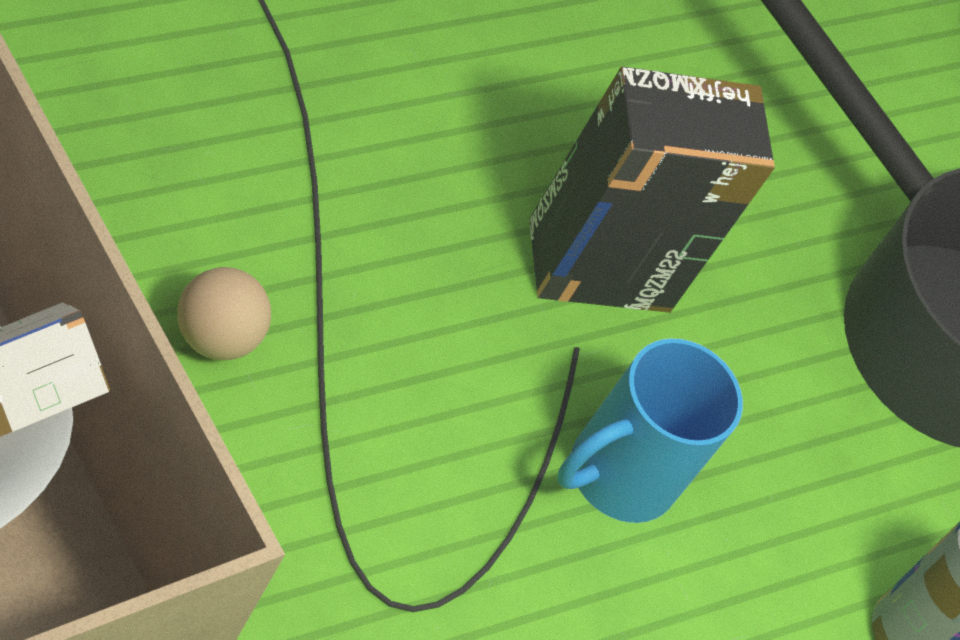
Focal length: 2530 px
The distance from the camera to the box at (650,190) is 156cm.
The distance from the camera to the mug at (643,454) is 152cm.
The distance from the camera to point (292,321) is 158cm.
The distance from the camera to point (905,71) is 187cm.
